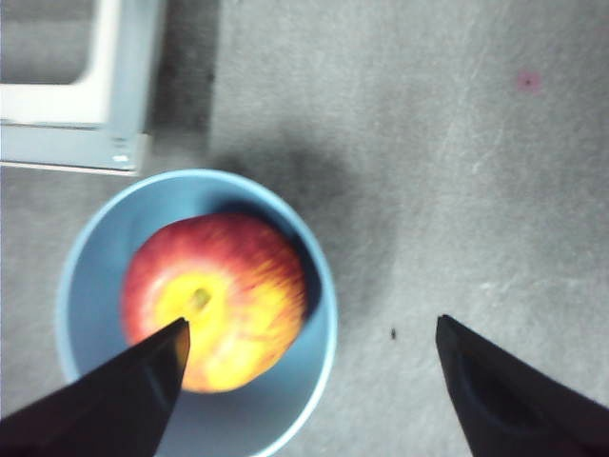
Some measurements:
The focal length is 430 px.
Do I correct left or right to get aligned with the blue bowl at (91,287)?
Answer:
Left
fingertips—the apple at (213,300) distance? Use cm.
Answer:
5.3 cm
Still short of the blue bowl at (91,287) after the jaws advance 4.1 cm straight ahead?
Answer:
Yep
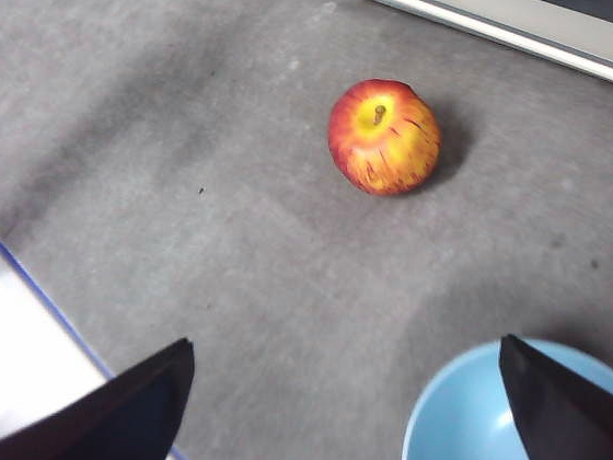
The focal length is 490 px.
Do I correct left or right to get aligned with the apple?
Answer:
Right
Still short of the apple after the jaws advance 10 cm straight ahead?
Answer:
Yep
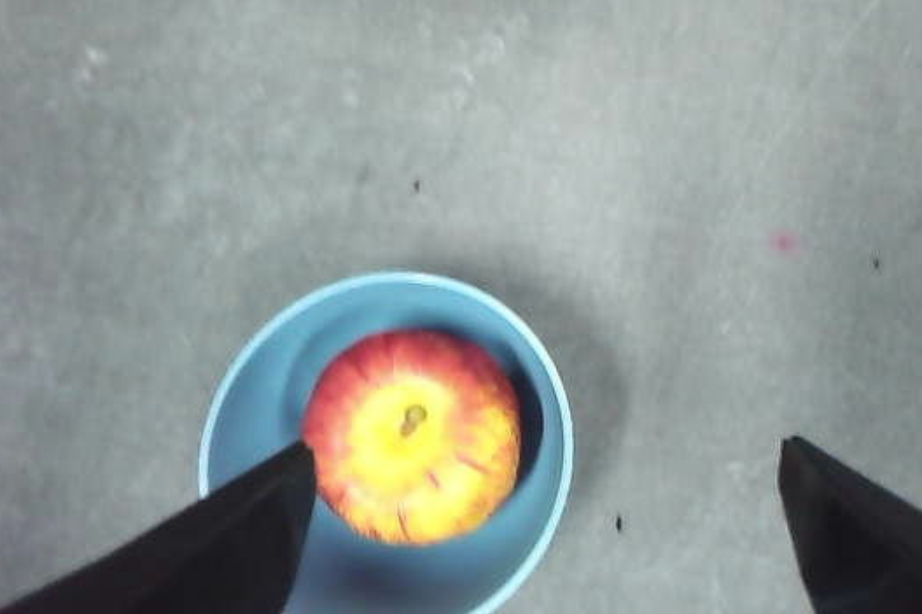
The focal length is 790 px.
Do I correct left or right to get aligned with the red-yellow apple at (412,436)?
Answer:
Left
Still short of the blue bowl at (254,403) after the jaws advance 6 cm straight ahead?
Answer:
Yep
